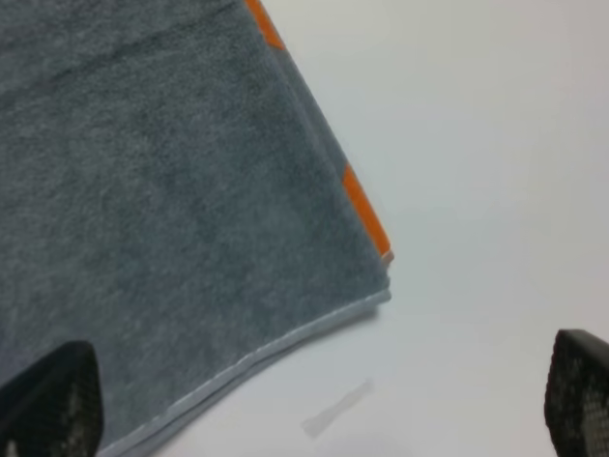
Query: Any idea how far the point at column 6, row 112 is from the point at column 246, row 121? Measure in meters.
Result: 0.095
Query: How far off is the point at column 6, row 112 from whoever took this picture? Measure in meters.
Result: 0.232
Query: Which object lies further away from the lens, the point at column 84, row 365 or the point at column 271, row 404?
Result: point at column 271, row 404
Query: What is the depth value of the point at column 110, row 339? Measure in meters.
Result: 0.250
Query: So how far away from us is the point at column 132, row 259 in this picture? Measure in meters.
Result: 0.251
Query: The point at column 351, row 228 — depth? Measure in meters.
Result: 0.270
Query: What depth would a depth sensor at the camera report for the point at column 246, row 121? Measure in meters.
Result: 0.260
